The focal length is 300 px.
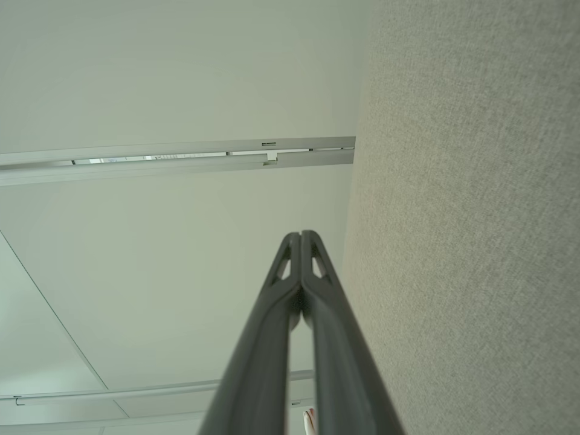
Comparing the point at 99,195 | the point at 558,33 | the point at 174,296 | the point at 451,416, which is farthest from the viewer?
the point at 174,296

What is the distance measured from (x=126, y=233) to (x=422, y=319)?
756 millimetres

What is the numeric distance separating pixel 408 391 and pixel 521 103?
258 millimetres

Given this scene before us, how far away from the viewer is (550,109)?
5.11 inches

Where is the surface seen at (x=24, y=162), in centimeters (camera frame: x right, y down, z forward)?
(-60.5, -12.6, 66.0)

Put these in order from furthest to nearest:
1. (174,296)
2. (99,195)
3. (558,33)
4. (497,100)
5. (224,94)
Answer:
(174,296) > (99,195) > (224,94) > (497,100) > (558,33)

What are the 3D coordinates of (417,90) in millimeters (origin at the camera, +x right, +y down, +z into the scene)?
(104, -104, 241)

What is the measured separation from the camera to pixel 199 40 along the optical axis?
0.594m

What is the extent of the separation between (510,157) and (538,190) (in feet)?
0.077

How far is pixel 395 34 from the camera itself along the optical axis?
27.9 centimetres

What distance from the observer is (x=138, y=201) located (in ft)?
2.431

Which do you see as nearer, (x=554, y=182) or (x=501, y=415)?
(x=554, y=182)

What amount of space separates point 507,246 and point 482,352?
0.072m

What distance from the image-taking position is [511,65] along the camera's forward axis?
149mm

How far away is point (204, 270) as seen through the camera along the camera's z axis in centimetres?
87.9

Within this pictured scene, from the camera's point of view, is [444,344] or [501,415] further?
[444,344]

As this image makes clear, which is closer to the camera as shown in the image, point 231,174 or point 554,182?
point 554,182

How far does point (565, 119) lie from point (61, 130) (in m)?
0.820

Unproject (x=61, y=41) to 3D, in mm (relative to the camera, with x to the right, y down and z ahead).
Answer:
(-444, -342, 559)

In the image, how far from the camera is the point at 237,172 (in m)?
0.740

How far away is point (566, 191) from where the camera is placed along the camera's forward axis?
0.125 metres

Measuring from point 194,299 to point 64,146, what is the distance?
538 mm

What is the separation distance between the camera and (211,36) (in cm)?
59.3
